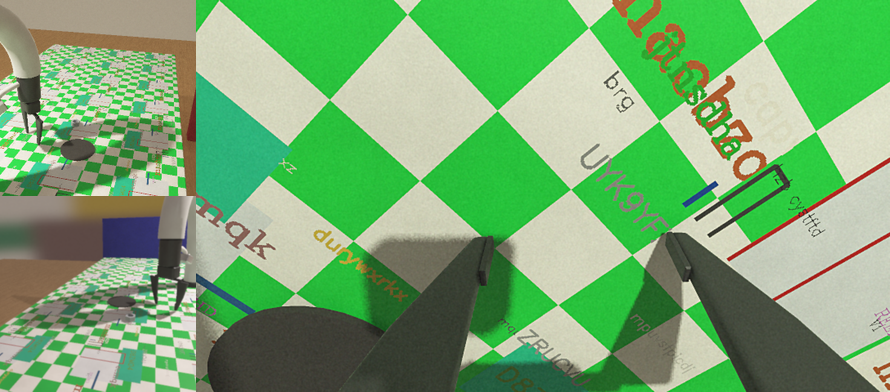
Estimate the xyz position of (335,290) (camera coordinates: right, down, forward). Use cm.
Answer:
(-8.5, 3.9, 16.2)

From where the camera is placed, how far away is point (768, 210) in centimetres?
14.8

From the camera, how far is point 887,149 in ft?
0.45

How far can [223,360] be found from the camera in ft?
0.57

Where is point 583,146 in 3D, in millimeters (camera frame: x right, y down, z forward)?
(14, -17, 136)

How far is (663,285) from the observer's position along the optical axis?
0.16 meters

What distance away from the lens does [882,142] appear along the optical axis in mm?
136

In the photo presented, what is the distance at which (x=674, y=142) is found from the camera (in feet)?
0.44

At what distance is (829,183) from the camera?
0.14 metres

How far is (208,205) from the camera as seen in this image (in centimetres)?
14.4

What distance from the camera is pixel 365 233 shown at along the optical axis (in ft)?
0.49

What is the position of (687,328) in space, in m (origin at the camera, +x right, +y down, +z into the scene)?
(0.064, 0.058, 0.173)
